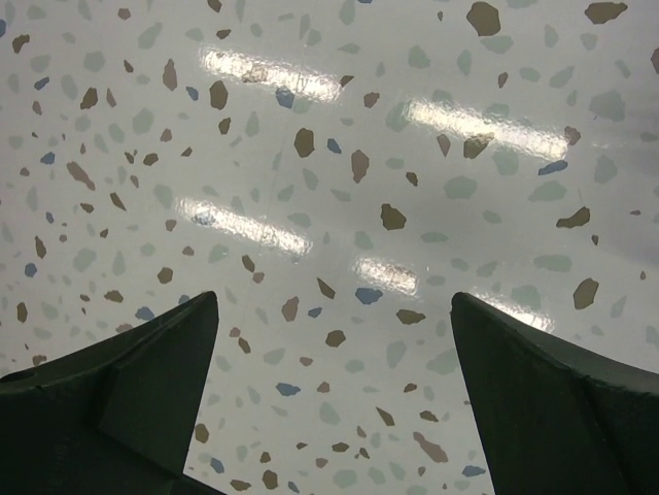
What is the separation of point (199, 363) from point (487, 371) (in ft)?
0.289

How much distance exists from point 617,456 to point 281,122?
0.258 m

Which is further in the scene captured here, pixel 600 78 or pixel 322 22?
pixel 322 22

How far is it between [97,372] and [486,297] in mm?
237

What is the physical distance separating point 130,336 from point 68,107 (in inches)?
11.87

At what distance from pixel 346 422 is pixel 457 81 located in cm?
25.0

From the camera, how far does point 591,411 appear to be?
0.068 meters

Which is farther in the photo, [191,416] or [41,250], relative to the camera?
[41,250]

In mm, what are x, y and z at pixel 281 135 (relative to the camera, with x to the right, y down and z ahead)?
(-38, -81, 277)

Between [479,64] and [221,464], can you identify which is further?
[221,464]

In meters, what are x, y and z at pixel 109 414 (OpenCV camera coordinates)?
(-0.045, 0.031, 0.079)

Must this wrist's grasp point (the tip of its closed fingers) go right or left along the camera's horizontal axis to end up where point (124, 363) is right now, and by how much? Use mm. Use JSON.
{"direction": "left", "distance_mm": 43}

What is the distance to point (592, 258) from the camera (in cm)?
24.4

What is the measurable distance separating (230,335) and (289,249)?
8.9cm

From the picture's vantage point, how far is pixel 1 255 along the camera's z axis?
0.364m

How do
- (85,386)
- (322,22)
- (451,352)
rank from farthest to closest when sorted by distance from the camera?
(451,352), (322,22), (85,386)

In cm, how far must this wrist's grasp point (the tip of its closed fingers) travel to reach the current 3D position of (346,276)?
13.6

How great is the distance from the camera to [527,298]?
25.8 centimetres

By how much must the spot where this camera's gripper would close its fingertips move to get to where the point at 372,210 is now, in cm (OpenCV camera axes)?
(2.4, -4.7, 12.2)

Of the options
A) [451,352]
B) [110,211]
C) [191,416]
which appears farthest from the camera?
[110,211]

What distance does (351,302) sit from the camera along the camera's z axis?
0.288m

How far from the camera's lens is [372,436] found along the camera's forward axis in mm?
306

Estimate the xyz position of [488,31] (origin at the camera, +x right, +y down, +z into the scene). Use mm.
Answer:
(88, -129, 233)

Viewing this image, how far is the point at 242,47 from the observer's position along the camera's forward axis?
27.1 cm

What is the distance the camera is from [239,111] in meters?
0.280

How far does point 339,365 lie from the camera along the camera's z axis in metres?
0.301

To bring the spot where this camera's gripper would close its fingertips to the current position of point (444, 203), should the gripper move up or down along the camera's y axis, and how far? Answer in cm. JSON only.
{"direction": "up", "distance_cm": 5.0}
